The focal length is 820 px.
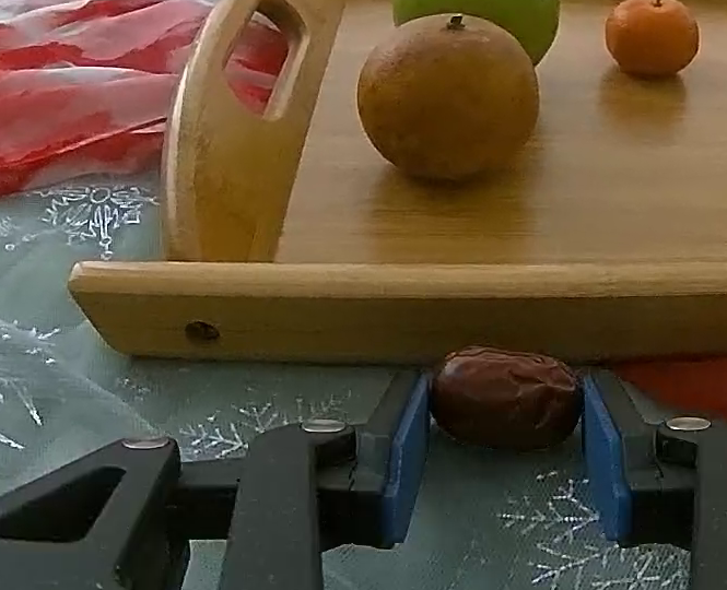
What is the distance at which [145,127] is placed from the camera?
0.840 ft

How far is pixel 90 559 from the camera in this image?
73 mm

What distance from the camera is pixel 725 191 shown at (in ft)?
0.735

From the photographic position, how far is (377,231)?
21.9 centimetres

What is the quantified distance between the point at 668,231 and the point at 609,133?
53 millimetres

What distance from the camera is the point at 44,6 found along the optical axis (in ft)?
1.238

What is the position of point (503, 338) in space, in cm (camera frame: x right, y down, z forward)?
(3.0, 1.0, 17.7)

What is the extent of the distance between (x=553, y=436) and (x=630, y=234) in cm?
8.3

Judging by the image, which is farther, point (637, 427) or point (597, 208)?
point (597, 208)

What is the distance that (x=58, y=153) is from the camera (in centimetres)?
25.2

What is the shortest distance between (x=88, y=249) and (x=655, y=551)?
16.8 centimetres

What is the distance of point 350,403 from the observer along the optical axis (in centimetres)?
17.8

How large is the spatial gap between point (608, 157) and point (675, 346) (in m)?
0.086

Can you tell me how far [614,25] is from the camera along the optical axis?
0.275 meters

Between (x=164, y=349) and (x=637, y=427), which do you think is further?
(x=164, y=349)

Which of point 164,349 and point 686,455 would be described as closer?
point 686,455

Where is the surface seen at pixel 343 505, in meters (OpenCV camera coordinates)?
(-0.003, 0.027, 0.101)
